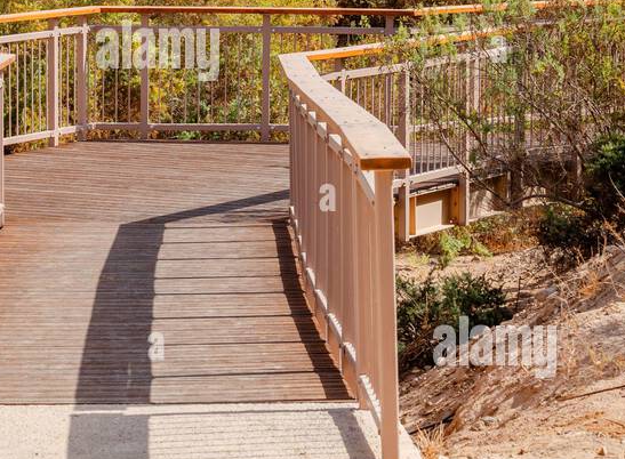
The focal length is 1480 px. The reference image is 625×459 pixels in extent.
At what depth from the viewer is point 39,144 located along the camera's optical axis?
48.0ft

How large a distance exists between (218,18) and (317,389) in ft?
41.5

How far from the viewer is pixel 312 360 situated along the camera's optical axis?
7397 mm

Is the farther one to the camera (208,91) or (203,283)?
(208,91)

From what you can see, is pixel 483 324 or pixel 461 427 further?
pixel 483 324

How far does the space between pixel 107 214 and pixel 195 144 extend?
11.5ft

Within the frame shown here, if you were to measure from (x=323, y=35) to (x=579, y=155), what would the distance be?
17.4 feet

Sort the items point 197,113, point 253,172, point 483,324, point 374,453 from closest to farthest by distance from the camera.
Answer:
point 374,453
point 483,324
point 253,172
point 197,113

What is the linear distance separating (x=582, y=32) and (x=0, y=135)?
4.60 m

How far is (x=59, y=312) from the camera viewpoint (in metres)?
8.21

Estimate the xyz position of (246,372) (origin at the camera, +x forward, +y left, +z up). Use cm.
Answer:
(717, 32, -68)

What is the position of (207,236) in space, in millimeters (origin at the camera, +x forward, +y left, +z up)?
(10248, 724, -53)

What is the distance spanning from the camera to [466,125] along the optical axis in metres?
11.9

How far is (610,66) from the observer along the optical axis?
11.7 metres

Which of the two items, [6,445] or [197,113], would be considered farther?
[197,113]

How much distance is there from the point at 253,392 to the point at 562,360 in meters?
2.22

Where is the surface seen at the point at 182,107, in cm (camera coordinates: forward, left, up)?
(1666, 146, 137)

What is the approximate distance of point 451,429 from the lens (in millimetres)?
7742

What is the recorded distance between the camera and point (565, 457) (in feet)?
21.4

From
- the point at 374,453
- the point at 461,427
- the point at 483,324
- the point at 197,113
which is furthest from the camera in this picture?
the point at 197,113

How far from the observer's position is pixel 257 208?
11.2 metres

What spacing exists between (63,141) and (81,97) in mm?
512

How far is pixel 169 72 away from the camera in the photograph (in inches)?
649
